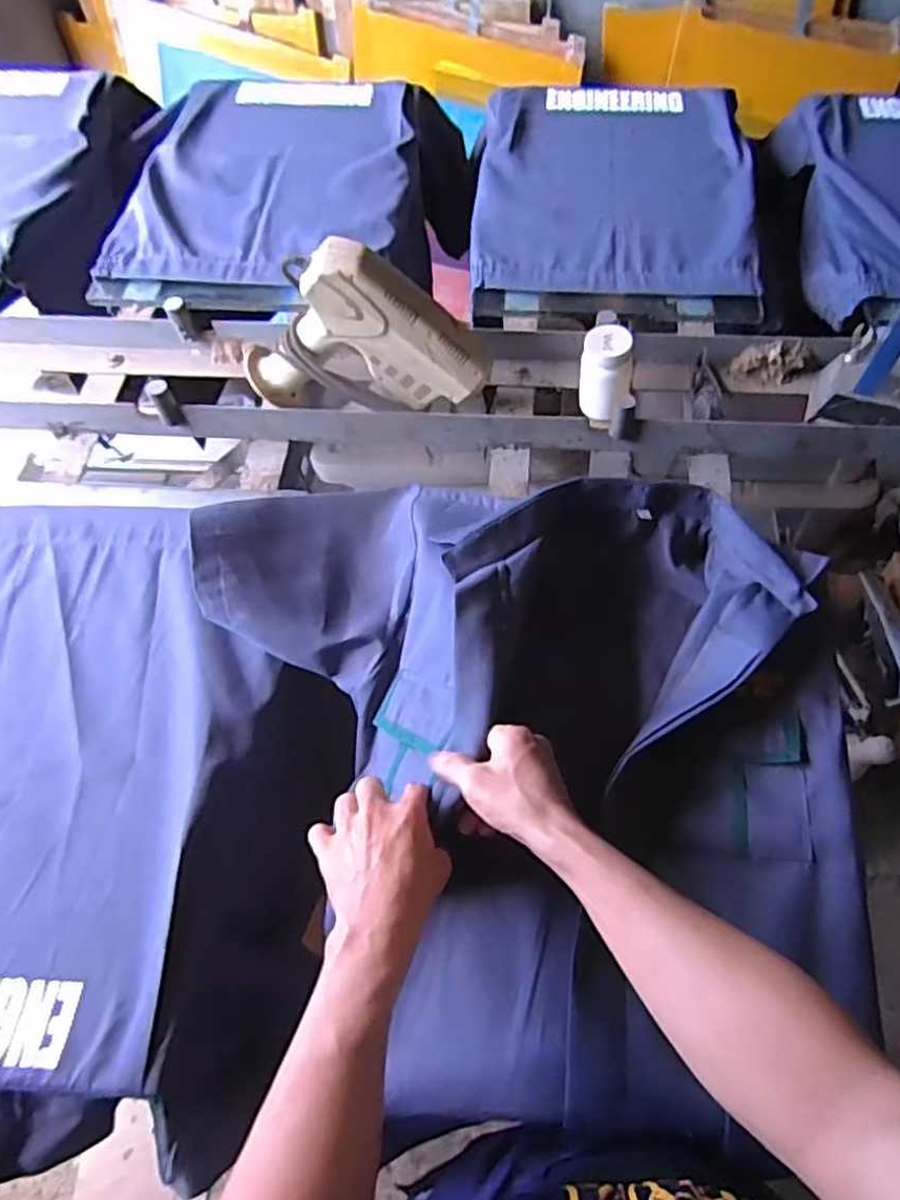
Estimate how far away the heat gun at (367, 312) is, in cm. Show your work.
Edge pixels: (244, 363), (488, 363)
Actual size ≈ 28.3 cm
Size in pixels = 488 − 244 = 244 px
Focal length ≈ 680 px
Distance = focal length × actual size / size in pixels = 680 × 28.3 / 244 = 78.9 cm
